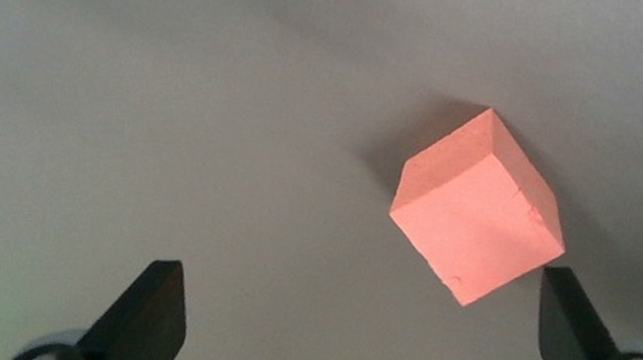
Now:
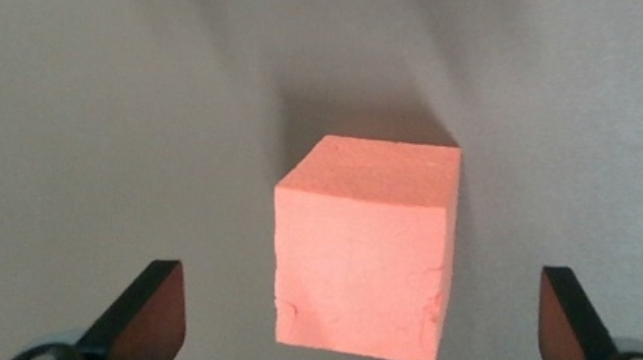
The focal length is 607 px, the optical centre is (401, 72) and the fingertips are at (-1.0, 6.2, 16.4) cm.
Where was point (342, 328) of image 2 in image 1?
[493, 268]
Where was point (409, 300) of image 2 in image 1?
[516, 222]
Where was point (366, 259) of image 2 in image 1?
[473, 217]
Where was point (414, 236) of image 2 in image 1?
[488, 182]
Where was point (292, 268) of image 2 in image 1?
[437, 254]
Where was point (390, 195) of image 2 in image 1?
[458, 169]
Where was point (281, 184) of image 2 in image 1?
[392, 209]
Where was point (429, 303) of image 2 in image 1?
[530, 215]
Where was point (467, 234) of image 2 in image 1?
[538, 156]
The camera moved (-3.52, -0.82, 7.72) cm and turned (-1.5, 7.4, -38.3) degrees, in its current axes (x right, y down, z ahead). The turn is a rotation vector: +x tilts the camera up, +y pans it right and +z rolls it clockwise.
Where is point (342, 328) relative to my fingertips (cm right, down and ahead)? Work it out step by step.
Same point in image 1: (493, 268)
Lens distortion: small
Corrected for the turn = (493, 268) rotated by (1.5, -7.4, 38.3) degrees = (284, 242)
Shift in y = 242 - 328 = -86 px
Pixels from centre = 242 - 72 = 170 px
Depth = (focal length * move down - pixels from centre * move ahead) / shift = (607 * (-0.82) - 170 * 7.72) / (-86) = (-497.74 - 1312.4) / (-86) = -1810.14 / (-86) = 21.0 cm
Right of the camera = (x - centre x) * depth / focal length = (342 - 401) * 21.0 / 607 = -2.0 cm
Down from the camera = (y - centre y) * depth / focal length = (328 - 72) * 21.0 / 607 = 8.9 cm
From the fingertips = (right, down, depth) - fingertips = (-2.0, 8.9, 21.0) - (-1.0, 6.2, 16.4) = (-1.0, 2.7, 4.6) cm
Between the fingers? no
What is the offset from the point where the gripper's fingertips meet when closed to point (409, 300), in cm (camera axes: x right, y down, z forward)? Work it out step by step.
Same point in image 1: (516, 222)
Lens distortion: small
Corrected for the turn = (516, 222) rotated by (1.5, -7.4, 38.3) degrees = (331, 219)
Shift in y = 219 - 300 = -81 px
Pixels from centre = 219 - 72 = 147 px
Depth = (focal length * move down - pixels from centre * move ahead) / shift = (607 * (-0.82) - 147 * 7.72) / (-81) = (-497.74 - 1134.84) / (-81) = -1632.58 / (-81) = 20.2 cm
Right of the camera = (x - centre x) * depth / focal length = (409 - 401) * 20.2 / 607 = 0.3 cm
Down from the camera = (y - centre y) * depth / focal length = (300 - 72) * 20.2 / 607 = 7.6 cm
From the fingertips = (right, down, depth) - fingertips = (0.3, 7.6, 20.2) - (-1.0, 6.2, 16.4) = (1.3, 1.4, 3.8) cm
Between the fingers? no
